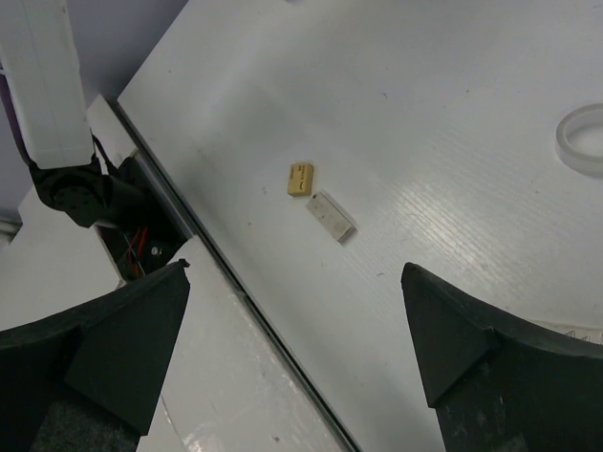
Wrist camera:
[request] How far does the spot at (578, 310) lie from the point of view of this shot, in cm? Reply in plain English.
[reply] 24.4 centimetres from the camera.
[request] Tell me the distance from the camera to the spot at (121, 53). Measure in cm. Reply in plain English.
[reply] Its depth is about 64.2 centimetres.
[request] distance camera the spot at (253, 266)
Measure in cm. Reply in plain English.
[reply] I'd estimate 39.7 centimetres.
